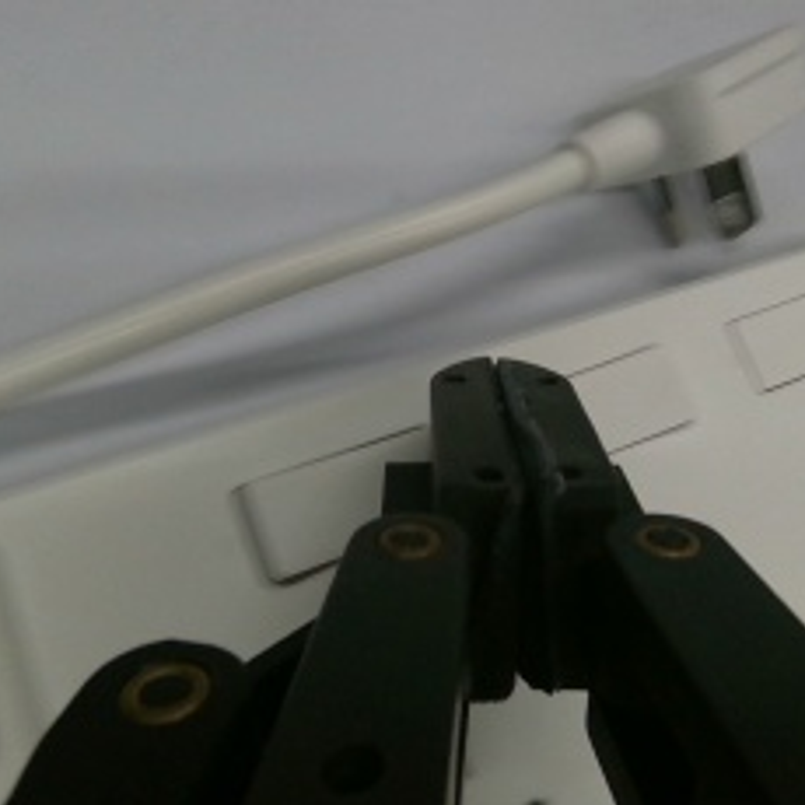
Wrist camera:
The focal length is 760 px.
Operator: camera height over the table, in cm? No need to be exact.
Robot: It's 13 cm up.
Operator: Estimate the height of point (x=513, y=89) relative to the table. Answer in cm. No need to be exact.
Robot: Its height is 0 cm.
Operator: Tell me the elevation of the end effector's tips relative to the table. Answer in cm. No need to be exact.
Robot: I'd estimate 3 cm.
